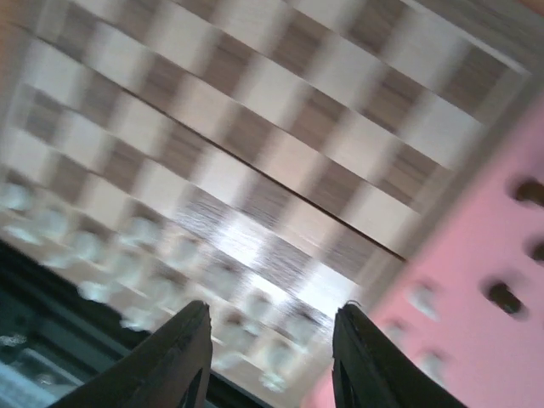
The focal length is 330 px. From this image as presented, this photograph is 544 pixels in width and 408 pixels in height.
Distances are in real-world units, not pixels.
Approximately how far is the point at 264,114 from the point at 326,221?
0.074 m

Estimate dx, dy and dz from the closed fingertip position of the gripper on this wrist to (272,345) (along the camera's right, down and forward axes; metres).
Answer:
(-0.001, 0.064, 0.134)

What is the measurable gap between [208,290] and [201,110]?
0.388ft

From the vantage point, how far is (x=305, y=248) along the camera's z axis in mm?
210

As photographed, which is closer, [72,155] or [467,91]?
[467,91]

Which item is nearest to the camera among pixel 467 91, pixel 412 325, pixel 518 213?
pixel 467 91

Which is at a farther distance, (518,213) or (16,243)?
(16,243)

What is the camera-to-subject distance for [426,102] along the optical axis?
7.17 inches

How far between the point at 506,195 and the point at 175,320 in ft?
0.713

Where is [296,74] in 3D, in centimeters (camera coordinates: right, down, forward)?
(1.3, -7.3, 18.8)

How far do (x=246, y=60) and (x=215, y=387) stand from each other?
25.4 cm

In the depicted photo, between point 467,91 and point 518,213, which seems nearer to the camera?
point 467,91

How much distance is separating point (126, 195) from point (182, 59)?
0.310ft

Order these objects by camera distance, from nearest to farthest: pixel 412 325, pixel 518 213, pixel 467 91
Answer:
pixel 467 91
pixel 518 213
pixel 412 325

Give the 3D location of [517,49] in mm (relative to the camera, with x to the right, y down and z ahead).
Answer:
(127, -80, 171)

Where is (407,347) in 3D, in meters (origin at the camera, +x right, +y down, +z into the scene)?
(0.097, 0.104, 0.238)

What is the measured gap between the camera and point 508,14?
16.9 cm

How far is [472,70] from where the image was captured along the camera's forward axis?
176 millimetres

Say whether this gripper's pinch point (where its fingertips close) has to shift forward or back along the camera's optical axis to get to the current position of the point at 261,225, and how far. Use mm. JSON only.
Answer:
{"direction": "forward", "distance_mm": 116}

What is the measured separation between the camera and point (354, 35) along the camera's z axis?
180mm

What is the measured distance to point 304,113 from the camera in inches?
7.57

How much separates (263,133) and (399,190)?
0.286 feet

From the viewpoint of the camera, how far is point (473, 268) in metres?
0.220

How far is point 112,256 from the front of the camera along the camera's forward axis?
231 millimetres

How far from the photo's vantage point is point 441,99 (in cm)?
18.1

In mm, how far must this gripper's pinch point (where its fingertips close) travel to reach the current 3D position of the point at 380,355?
39

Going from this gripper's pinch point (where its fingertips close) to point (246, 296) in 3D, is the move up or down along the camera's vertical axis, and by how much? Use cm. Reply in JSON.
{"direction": "down", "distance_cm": 2.8}
